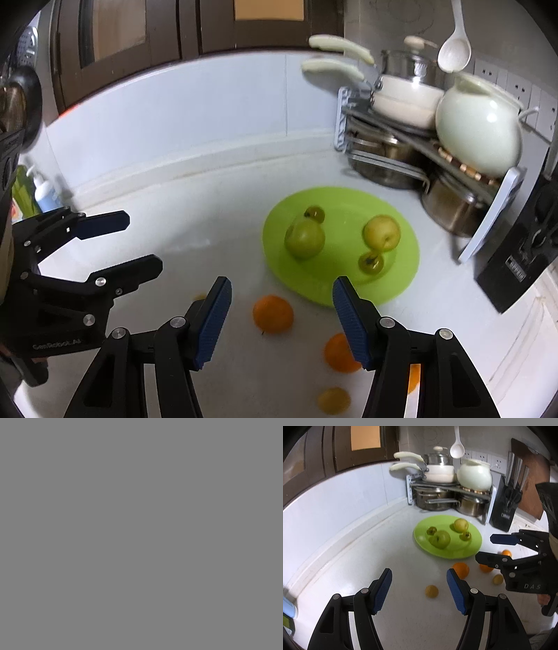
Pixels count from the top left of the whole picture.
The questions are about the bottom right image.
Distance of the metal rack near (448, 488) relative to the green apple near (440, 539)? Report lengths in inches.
9.6 inches
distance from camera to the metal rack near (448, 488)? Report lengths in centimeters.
37.4 centimeters
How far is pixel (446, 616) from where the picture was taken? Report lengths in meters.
0.163 meters
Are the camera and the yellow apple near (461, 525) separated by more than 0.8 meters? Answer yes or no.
no
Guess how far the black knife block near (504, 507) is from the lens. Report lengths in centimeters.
30.2 centimeters
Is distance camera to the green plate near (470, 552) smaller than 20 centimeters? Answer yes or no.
no
